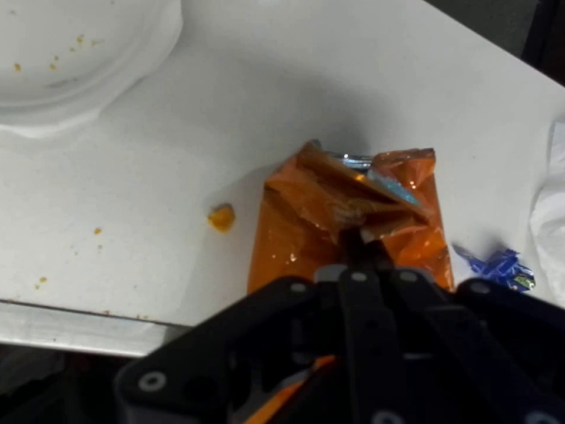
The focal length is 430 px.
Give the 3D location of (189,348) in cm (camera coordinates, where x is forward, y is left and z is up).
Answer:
(9.5, 2.0, -3.0)

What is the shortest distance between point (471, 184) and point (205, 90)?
0.177m

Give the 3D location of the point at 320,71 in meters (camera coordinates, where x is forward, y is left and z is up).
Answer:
(0.221, -0.019, 0.072)

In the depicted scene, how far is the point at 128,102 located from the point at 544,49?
1588 millimetres

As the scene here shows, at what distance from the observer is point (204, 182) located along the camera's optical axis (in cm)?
20.4

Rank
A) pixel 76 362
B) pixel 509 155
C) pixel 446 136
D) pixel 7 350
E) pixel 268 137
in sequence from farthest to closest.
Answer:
pixel 76 362 → pixel 7 350 → pixel 509 155 → pixel 446 136 → pixel 268 137

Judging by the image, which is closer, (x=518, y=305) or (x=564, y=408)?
(x=564, y=408)

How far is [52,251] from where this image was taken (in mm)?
182

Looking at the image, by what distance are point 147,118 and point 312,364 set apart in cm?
12.7

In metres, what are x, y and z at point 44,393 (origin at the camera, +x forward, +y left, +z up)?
(0.520, 0.289, -0.220)

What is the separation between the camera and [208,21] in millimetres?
195

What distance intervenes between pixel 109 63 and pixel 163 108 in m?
0.028

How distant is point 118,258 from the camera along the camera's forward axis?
0.632 ft

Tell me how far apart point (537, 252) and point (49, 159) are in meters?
0.305

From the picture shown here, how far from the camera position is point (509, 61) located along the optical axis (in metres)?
0.274

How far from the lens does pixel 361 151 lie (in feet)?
0.780

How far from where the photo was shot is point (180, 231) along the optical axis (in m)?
0.203

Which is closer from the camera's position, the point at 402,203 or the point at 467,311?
the point at 467,311

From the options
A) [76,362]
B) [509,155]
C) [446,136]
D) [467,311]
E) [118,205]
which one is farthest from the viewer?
[76,362]

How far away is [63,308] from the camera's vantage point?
0.187m

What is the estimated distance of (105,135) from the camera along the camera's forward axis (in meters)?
0.183

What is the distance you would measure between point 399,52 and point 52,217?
0.635ft

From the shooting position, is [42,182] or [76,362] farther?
[76,362]
